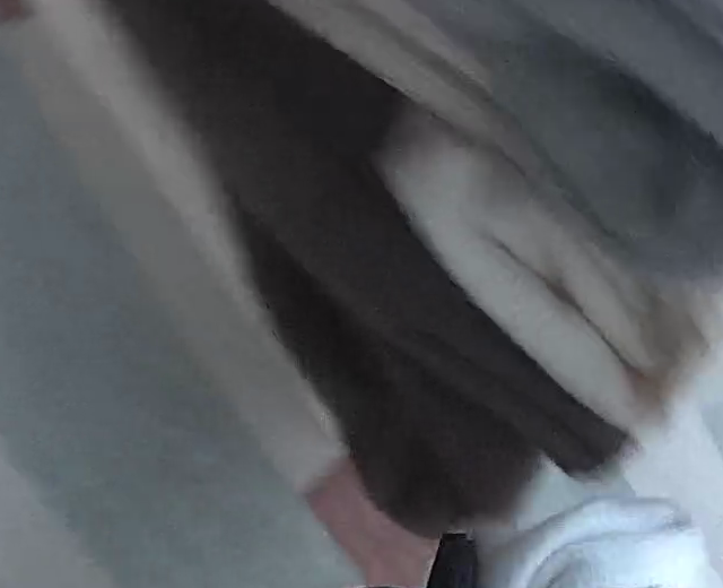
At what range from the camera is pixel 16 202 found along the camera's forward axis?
0.728 feet

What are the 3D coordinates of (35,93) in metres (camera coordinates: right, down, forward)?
(-0.097, -0.059, 0.231)

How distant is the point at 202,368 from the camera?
0.244m

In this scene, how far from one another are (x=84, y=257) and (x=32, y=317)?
0.076 ft

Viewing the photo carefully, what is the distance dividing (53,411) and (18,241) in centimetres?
4.7

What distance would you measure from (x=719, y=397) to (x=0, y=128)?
1.175 ft

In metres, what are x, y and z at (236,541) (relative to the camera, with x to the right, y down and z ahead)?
(-0.038, 0.070, 0.236)

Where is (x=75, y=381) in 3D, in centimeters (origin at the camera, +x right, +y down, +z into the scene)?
(-7.9, 2.2, 22.1)

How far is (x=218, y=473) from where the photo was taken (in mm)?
239

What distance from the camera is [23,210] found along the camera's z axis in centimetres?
22.3

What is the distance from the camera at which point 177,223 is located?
250 millimetres

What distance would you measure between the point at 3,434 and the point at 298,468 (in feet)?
0.299

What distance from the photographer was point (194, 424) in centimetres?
23.9

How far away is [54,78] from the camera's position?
0.772ft

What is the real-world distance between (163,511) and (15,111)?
12.1 centimetres

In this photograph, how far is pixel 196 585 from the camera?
0.226 m

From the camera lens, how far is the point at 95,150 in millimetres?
239
